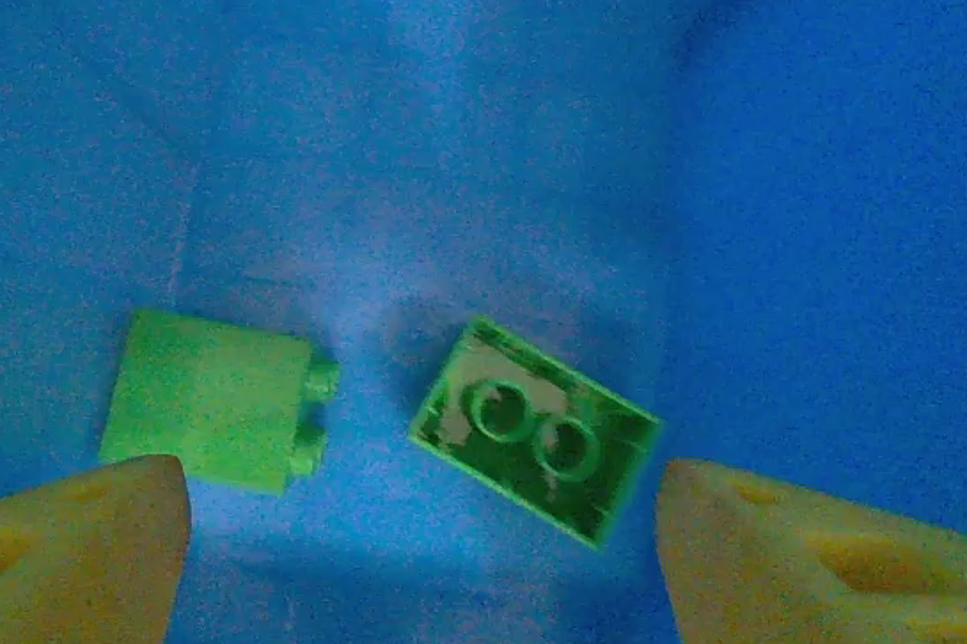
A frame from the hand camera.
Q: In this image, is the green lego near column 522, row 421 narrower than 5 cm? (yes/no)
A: Yes
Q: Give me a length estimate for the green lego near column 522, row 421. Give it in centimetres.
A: 4.7
